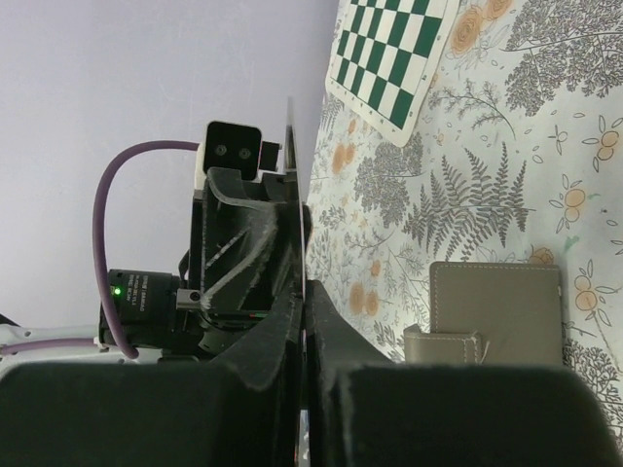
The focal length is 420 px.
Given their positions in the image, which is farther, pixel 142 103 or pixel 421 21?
pixel 142 103

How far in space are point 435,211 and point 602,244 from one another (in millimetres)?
158

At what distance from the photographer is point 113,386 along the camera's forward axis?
33 millimetres

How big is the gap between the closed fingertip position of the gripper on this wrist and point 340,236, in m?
0.433

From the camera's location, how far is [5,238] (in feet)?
2.241

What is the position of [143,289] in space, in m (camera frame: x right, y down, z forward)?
(-0.121, 0.041, 0.302)

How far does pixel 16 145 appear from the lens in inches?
26.29

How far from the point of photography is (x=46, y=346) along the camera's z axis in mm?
378

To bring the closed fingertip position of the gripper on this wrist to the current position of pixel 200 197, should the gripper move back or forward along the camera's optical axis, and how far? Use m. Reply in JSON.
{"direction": "forward", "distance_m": 0.133}

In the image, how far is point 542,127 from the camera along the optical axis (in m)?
0.279

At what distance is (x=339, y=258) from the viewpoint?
22.67 inches

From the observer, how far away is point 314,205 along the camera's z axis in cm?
69.8

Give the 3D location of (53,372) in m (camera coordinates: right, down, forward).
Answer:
(-0.021, 0.011, 0.034)

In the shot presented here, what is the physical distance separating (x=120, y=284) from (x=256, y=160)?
0.442 ft

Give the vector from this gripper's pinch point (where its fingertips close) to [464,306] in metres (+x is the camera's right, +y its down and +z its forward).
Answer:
(0.101, 0.028, 0.123)

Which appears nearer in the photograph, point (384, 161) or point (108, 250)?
point (384, 161)

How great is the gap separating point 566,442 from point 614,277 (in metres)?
0.239

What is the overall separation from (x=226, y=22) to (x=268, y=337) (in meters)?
0.767

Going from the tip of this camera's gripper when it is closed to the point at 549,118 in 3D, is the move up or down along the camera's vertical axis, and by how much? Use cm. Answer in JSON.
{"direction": "up", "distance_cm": 9.5}

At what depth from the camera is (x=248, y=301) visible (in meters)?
0.222

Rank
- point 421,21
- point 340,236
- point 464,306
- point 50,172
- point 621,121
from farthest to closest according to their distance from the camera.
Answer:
point 50,172
point 340,236
point 421,21
point 464,306
point 621,121

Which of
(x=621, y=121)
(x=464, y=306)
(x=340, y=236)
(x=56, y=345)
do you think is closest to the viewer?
(x=621, y=121)

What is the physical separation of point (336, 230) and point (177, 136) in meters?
0.349

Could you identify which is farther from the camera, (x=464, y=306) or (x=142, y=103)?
(x=142, y=103)

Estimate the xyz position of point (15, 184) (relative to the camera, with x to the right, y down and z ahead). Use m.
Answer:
(-0.483, -0.080, 0.676)

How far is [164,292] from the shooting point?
30.7 cm

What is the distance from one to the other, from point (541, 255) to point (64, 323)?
75.6cm
